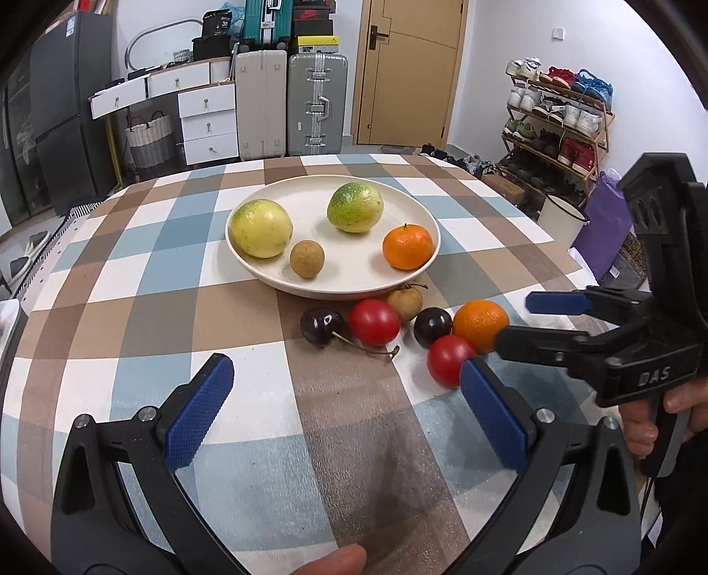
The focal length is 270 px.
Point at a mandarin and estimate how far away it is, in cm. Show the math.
Position in the image: (408, 247)
Opposite edges: (384, 258), (432, 237)
Apparent span = √((432 - 384)² + (258 - 237)²) = 52 px
Physical span ≈ 4.3 cm
Depth = focal length · physical span / apparent span = 270 · 4.3 / 52 = 22.3 cm
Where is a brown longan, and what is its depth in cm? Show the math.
Position in the image: (306, 259)
Opposite edges: (295, 273), (319, 244)
Apparent span = √((319 - 295)² + (273 - 244)²) = 38 px
Physical span ≈ 2.8 cm
Depth = focal length · physical span / apparent span = 270 · 2.8 / 38 = 19.9 cm
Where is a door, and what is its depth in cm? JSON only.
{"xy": [409, 71], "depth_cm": 170.9}
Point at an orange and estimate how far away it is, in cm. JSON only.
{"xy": [480, 323], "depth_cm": 15.3}
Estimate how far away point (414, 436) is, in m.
0.131
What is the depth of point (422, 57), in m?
1.629
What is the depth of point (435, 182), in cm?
40.6
